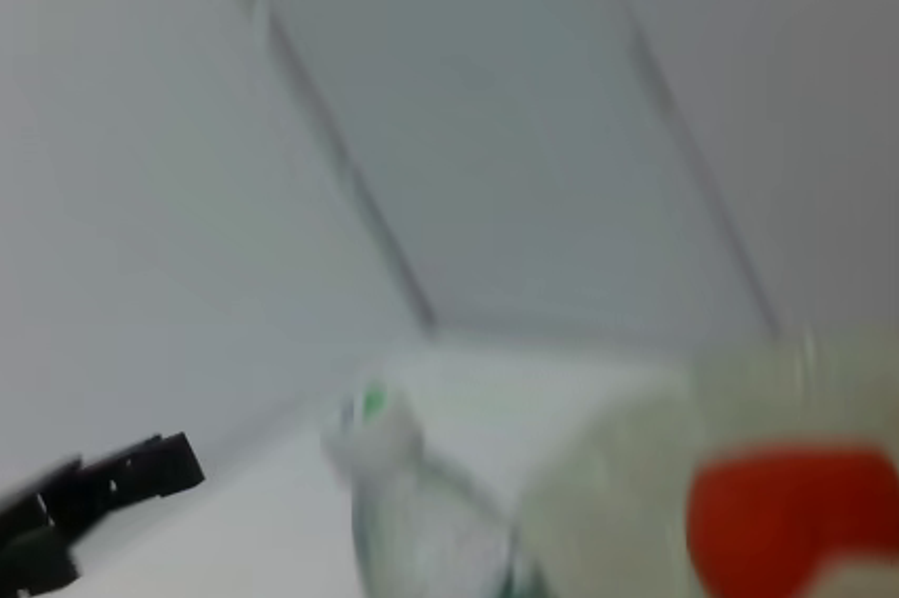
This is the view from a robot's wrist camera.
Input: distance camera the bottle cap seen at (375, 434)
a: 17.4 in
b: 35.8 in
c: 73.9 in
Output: a
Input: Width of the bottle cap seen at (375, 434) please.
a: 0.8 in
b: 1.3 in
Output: b
